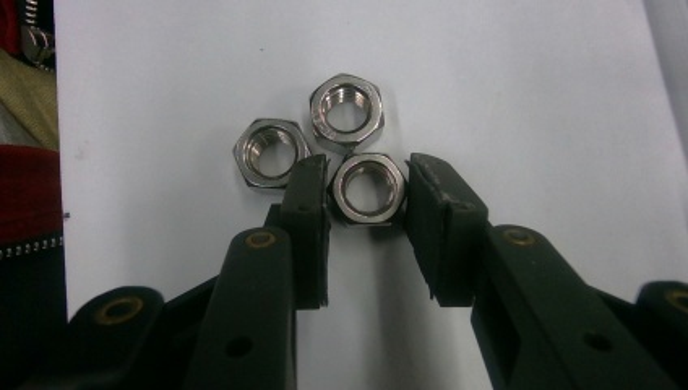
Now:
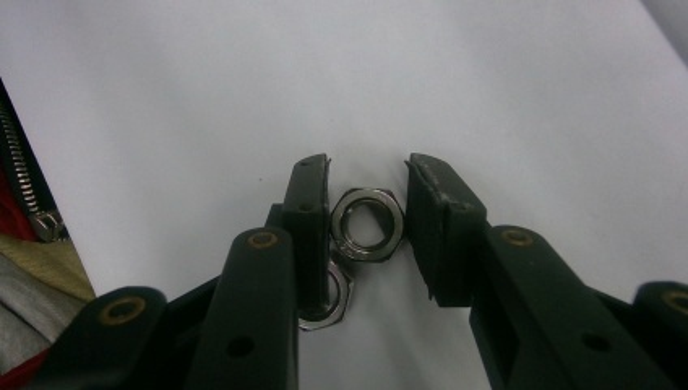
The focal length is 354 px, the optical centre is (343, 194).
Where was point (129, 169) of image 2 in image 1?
[145, 0]
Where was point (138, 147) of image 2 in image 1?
out of view
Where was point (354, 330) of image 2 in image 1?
hidden
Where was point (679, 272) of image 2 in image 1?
[603, 266]
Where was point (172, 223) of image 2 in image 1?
[166, 63]
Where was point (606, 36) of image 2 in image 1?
[612, 48]
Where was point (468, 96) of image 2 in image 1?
[478, 53]
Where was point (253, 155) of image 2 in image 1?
[268, 31]
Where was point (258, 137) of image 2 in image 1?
[279, 17]
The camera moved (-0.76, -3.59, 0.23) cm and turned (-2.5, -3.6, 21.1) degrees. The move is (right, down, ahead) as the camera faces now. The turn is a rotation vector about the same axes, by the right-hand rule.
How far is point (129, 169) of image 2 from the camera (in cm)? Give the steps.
In image 1: (145, 0)
Lens distortion: small
Without the rotation = (145, 0) rotated by (2.5, 3.6, -21.1) degrees = (112, 67)
Disparity in y = 67 - 169 = -102 px
Pixels from centre = 67 - 194 = -127 px
Depth = (focal length * move down - pixels from centre * move ahead) / disparity = (354 * (-3.59) - (-127) * 0.23) / (-102) = (-1270.86 - (-29.21)) / (-102) = -1241.65 / (-102) = 12.2 cm
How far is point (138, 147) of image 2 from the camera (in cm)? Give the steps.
In image 1: out of view, so can't triangulate
Estimated depth: about 12.1 cm
